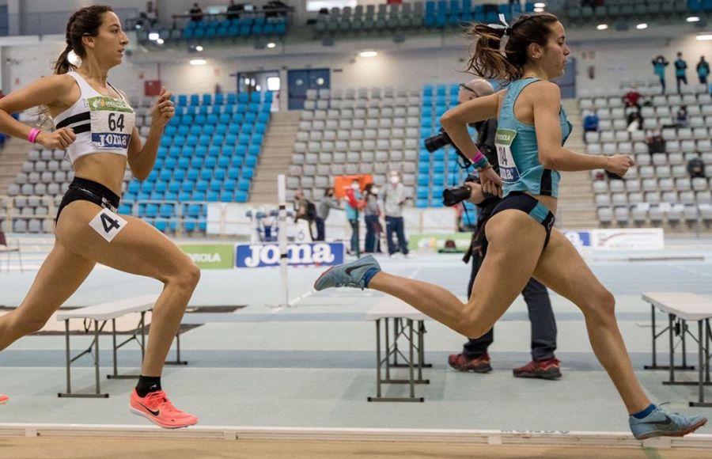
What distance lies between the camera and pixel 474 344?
5566mm

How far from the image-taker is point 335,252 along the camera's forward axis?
1392 centimetres

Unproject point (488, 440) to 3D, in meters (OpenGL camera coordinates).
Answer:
(0.57, -0.90, -3.56)

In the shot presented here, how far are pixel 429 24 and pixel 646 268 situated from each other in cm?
1677

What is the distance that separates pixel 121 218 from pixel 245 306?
626 cm

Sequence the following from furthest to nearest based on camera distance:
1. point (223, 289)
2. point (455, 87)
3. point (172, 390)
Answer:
point (455, 87), point (223, 289), point (172, 390)

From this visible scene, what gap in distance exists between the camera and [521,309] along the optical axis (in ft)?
29.6

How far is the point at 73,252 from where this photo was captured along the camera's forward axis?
3418mm

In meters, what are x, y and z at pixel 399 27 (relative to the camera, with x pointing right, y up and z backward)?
(1.52, 6.98, -28.72)

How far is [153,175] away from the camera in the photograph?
26.7 m

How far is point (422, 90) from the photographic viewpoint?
94.2ft

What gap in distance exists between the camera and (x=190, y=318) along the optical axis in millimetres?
8781

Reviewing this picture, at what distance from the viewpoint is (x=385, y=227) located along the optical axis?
60.6 ft

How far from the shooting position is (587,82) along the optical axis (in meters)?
29.5

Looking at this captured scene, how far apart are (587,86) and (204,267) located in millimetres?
20118

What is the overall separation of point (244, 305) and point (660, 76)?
812 inches

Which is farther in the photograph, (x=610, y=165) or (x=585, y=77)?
(x=585, y=77)

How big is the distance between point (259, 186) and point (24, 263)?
33.4 ft

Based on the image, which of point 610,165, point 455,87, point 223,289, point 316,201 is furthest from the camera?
point 455,87

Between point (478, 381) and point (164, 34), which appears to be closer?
point (478, 381)

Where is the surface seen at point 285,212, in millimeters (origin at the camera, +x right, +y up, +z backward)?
(-763, 183, -8961)

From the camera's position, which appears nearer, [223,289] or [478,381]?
[478,381]

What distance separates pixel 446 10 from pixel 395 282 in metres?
26.9
